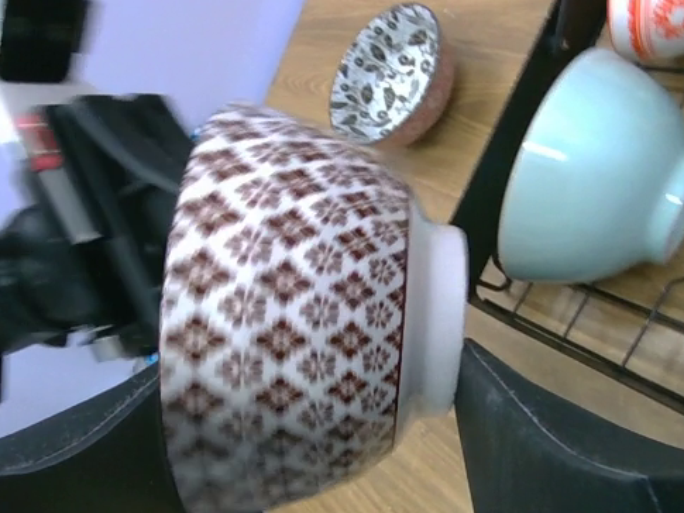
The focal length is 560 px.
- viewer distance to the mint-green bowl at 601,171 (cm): 22.7
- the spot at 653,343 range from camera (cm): 29.1
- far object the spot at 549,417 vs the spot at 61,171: spot at 61,171
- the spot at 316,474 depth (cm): 10.9
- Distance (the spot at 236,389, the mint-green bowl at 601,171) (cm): 18.6
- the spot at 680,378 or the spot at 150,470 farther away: spot at 680,378
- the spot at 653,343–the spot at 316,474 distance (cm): 25.1
